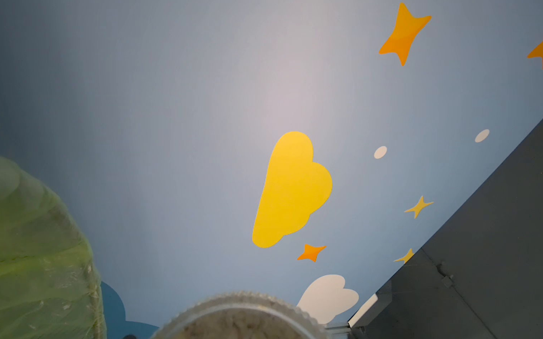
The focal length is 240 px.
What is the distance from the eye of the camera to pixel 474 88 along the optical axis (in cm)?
40.2

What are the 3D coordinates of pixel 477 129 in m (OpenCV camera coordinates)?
(0.325, -0.055, 0.449)

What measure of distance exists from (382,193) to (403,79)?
0.656ft

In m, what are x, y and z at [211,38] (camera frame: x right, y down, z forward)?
(-0.067, -0.129, 0.267)

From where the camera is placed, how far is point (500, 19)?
0.354 meters

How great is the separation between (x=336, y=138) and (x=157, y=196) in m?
0.286

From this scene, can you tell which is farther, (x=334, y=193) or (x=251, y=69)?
(x=334, y=193)

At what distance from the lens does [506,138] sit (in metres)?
0.476

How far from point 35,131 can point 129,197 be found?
135 millimetres

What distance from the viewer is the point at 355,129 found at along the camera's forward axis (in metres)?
0.385

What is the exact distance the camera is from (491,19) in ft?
1.149

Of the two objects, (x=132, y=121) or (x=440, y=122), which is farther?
(x=440, y=122)

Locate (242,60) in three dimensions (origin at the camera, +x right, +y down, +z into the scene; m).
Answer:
(-0.036, -0.114, 0.289)

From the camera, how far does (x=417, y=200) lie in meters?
0.520

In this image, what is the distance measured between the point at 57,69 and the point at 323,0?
0.288 metres

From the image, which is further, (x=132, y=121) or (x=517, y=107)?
(x=517, y=107)

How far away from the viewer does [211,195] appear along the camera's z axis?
1.241 feet

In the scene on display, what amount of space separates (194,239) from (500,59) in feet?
1.687

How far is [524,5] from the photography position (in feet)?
1.158

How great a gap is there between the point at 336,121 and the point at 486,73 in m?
0.210

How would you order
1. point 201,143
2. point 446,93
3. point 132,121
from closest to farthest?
point 132,121 → point 201,143 → point 446,93

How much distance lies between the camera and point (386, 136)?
0.408m

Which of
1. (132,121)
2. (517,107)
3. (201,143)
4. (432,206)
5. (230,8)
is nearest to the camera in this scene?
(230,8)
